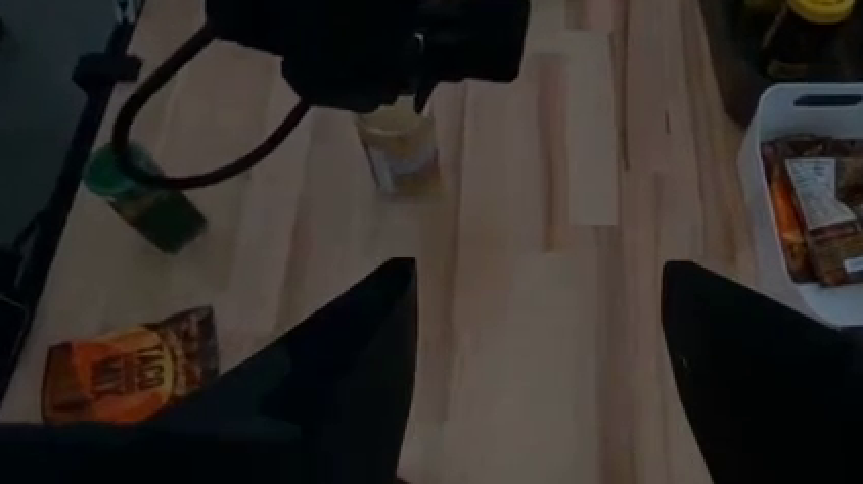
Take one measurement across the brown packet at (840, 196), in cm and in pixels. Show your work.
Real size ≈ 12.3 cm
Opposite edges: (826, 137), (860, 280)
Apparent size = sqrt((860 - 826)^2 + (280 - 137)^2) = 147 px
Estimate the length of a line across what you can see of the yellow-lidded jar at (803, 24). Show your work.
Real size ≈ 5.0 cm
Opposite edges: (779, 12), (832, 39)
Apparent size = sqrt((832 - 779)^2 + (39 - 12)^2) = 59 px
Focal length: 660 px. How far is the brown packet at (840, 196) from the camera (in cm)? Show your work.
Distance = focal length * real size / apparent size = 660 * 12.3 / 147 = 55.2 cm
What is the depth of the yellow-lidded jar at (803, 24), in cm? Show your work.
Distance = focal length * real size / apparent size = 660 * 5.0 / 59 = 55.9 cm
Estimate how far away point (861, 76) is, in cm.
61.7
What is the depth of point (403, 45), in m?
0.341
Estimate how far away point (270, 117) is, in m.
0.609
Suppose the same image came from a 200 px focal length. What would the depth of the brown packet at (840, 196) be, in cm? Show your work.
Distance = focal length * real size / apparent size = 200 * 12.3 / 147 = 16.7 cm
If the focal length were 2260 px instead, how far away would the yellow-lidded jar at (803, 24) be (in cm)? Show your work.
Distance = focal length * real size / apparent size = 2260 * 5.0 / 59 = 191.5 cm
